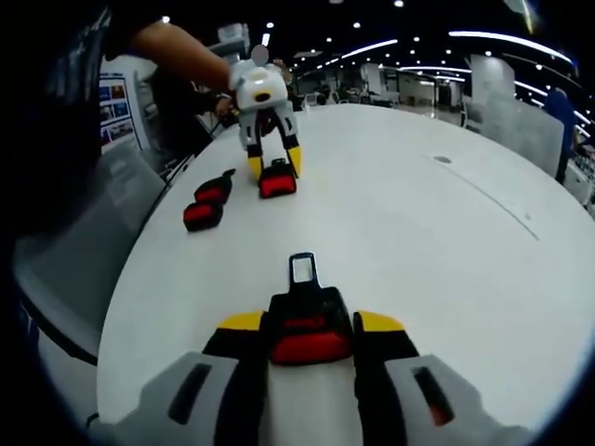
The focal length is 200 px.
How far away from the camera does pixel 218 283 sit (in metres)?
0.17

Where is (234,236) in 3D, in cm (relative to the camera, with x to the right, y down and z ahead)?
(-8.1, 0.9, 21.8)

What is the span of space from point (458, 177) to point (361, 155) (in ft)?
0.65

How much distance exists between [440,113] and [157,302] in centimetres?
642.9

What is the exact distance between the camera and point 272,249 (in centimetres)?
19.2

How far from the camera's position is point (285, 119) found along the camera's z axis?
281 mm

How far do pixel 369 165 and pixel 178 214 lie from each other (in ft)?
1.13

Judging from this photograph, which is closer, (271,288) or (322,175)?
(271,288)

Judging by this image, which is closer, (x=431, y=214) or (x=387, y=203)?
(x=431, y=214)

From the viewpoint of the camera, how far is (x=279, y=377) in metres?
0.10

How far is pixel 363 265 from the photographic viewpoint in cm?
16.1

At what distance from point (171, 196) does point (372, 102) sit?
5829 millimetres

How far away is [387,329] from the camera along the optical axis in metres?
0.08

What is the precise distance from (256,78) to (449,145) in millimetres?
512

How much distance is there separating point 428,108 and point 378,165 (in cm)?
630.3

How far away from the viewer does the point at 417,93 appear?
412.7cm

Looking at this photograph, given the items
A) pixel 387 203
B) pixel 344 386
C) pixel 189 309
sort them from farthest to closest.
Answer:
pixel 387 203 → pixel 189 309 → pixel 344 386

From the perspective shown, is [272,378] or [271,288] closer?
[272,378]

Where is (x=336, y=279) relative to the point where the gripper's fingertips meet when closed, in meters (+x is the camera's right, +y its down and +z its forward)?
(0.022, -0.021, 0.029)

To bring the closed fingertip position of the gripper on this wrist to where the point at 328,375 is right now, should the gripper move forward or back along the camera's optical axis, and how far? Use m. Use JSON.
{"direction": "back", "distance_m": 0.030}

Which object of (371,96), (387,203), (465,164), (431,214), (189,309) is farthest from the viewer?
(371,96)

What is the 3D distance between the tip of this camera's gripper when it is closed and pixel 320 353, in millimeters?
35

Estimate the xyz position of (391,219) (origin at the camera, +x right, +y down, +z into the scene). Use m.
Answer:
(0.096, -0.010, 0.200)

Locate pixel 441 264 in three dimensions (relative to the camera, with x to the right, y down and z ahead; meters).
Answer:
(0.122, 0.032, 0.143)

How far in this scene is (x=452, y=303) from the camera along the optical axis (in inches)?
4.44

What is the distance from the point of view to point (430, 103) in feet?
13.25

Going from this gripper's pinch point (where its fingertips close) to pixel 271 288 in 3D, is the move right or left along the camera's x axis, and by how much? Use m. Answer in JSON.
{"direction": "left", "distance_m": 0.032}
